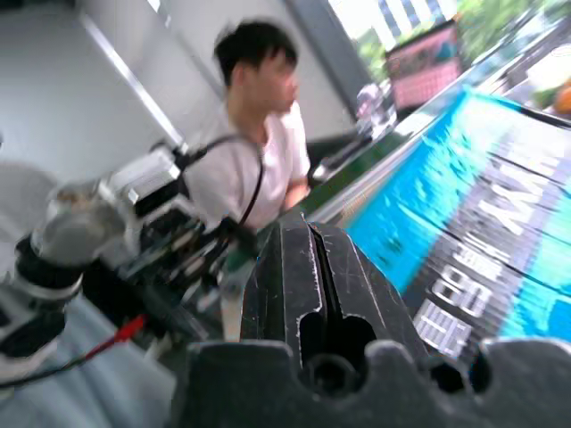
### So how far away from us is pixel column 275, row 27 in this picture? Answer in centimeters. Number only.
87.5

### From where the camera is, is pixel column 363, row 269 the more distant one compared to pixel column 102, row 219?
no

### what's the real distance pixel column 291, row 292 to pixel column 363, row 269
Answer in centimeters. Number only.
1.7

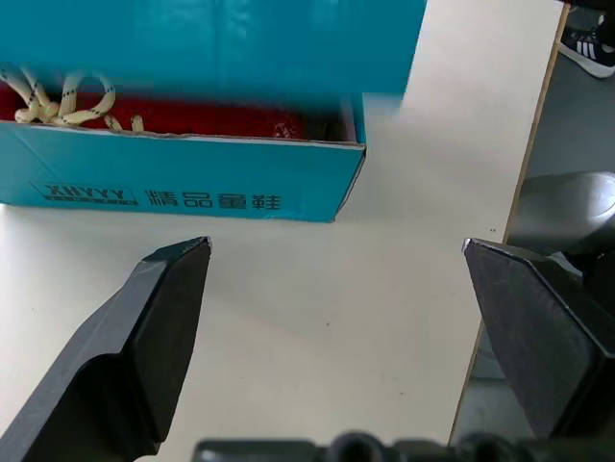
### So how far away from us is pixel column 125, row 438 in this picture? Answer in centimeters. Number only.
6.5

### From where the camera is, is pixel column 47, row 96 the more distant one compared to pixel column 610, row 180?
no

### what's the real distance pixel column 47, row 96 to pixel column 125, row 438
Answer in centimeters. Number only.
17.0

